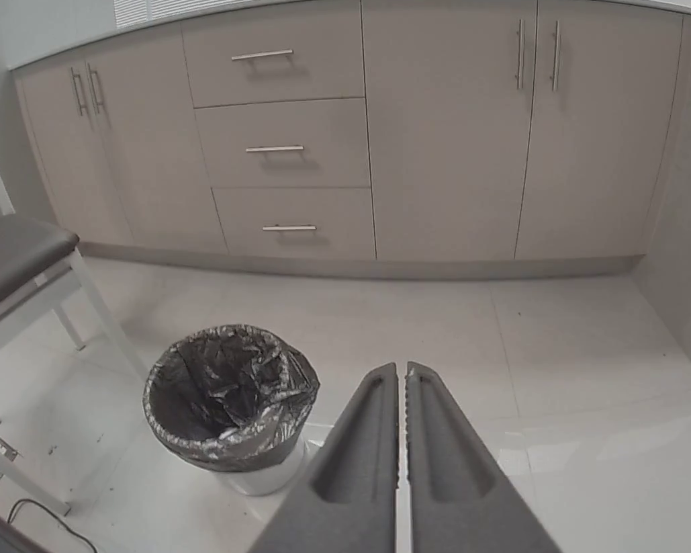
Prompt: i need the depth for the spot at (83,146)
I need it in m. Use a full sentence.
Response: The distance from the camera to the spot at (83,146) is 0.938 meters.

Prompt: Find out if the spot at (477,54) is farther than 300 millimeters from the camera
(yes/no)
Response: yes

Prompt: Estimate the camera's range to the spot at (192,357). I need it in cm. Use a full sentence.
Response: In camera coordinates, the spot at (192,357) has a depth of 60.0 centimeters.

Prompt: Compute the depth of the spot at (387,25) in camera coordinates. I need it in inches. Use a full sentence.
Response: The camera is separated from the spot at (387,25) by 23.2 inches.

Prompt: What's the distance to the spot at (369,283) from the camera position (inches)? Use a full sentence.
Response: The estimated depth of the spot at (369,283) from the camera is 42.4 inches.

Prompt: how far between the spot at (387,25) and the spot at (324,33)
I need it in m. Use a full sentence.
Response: distance from the spot at (387,25) to the spot at (324,33) is roughly 0.139 meters

